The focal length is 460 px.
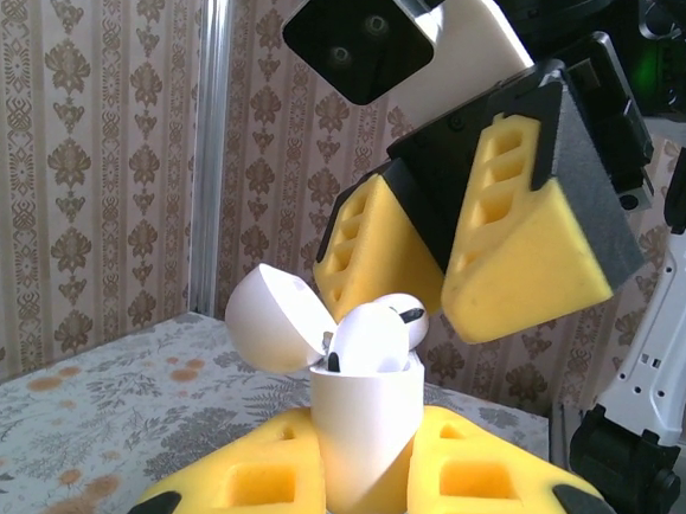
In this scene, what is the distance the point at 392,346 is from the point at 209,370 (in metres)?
0.71

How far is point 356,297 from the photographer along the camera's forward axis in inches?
5.59

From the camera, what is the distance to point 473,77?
15.8 cm

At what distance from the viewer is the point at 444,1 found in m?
0.15

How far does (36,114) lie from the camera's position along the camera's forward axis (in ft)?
2.13

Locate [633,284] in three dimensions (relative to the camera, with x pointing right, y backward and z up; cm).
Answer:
(44.4, -68.7, -4.3)

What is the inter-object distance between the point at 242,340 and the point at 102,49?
796 mm

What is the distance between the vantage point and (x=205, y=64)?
2.963ft

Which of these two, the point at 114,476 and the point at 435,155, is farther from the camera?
the point at 114,476

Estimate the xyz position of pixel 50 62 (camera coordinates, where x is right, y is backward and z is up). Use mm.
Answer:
(-406, -652, 270)

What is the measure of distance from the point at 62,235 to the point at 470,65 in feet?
2.40

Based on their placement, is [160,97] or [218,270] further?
[218,270]

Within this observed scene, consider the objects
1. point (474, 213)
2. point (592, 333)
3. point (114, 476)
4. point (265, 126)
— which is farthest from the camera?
point (265, 126)

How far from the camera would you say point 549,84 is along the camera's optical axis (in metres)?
0.12

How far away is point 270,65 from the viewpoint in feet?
2.88

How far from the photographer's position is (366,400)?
0.07 metres

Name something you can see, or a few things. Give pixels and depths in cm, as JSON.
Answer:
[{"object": "white charging case", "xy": [359, 426], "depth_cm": 7.6}]

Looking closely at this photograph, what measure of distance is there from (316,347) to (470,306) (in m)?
0.04
